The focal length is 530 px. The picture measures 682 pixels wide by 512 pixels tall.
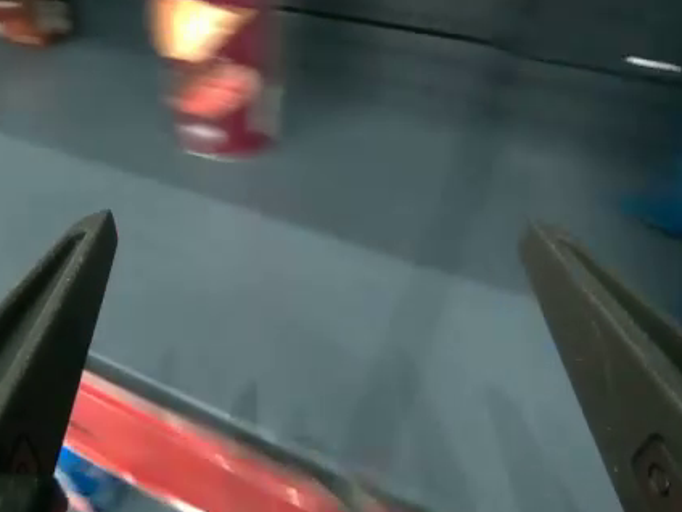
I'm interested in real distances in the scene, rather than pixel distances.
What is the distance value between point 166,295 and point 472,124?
0.27 metres

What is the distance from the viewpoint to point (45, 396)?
0.265 feet

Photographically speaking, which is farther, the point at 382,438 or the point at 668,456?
the point at 382,438

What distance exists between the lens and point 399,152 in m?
0.39

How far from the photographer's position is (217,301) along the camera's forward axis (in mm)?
275

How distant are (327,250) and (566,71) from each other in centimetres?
20.8

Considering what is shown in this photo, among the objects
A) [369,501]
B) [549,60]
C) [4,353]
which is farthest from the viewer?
[549,60]

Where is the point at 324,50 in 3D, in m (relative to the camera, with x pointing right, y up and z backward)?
(-0.014, 0.163, -0.414)

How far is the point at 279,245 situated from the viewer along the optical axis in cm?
31.0

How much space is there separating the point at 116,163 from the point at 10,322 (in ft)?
0.94

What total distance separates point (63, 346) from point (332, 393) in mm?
170

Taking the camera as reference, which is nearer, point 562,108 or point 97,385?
point 97,385

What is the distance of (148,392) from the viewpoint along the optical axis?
0.24 meters

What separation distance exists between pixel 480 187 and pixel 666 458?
0.30 m

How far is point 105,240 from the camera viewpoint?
0.11 metres

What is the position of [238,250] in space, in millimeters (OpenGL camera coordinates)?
(-60, 4, -304)

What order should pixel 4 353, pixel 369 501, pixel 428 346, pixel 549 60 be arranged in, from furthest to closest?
1. pixel 549 60
2. pixel 428 346
3. pixel 369 501
4. pixel 4 353

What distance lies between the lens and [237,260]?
0.30 meters

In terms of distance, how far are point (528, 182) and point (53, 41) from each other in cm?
42.7

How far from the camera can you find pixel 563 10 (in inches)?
13.40

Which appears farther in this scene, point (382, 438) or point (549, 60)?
point (549, 60)

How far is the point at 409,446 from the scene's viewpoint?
0.759 feet

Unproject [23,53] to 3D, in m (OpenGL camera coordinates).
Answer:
(-0.283, 0.180, -0.437)
